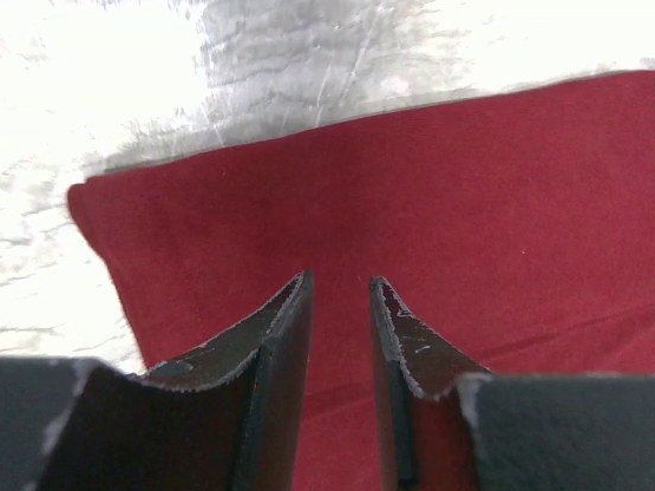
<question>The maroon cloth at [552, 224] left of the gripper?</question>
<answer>No</answer>
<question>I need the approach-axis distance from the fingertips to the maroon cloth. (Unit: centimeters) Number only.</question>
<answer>5.6</answer>
